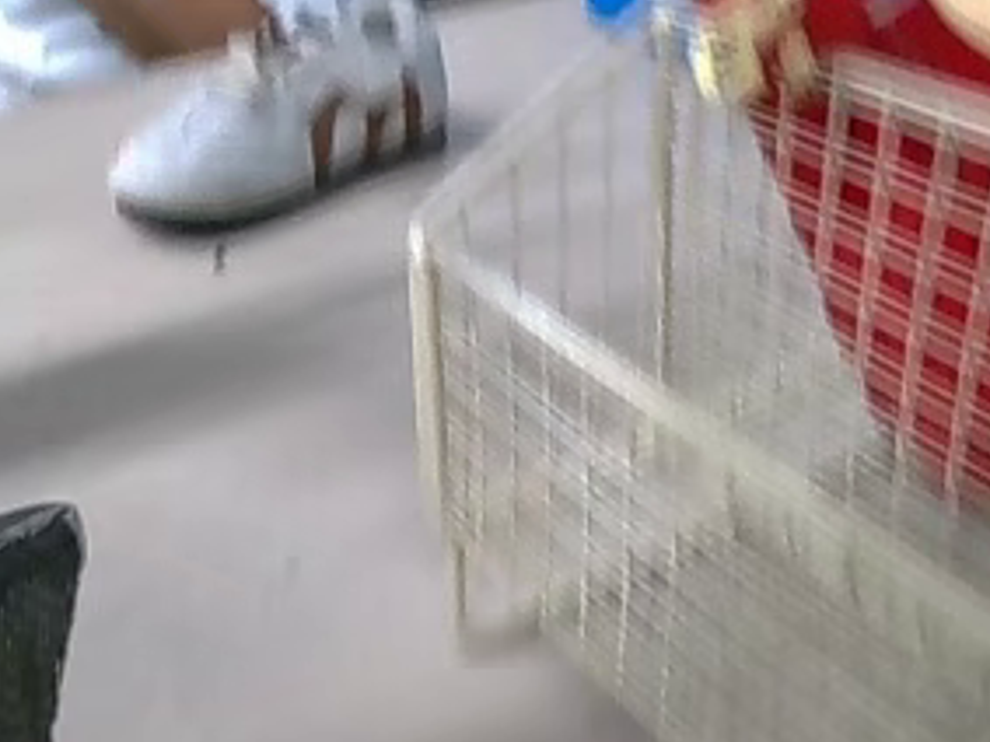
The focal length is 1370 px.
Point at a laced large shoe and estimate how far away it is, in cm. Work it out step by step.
Pixel: (316, 106)
Endpoints: (111, 181), (440, 51)
Span in the image = sqrt((440 - 111)^2 + (181 - 51)^2) = 354 px
True span ≈ 14.3 cm
Distance from the camera = focal length * true span / span in the image = 1370 * 14.3 / 354 = 55.3 cm
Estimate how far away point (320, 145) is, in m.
0.542
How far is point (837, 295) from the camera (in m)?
0.300
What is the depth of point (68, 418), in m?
0.433
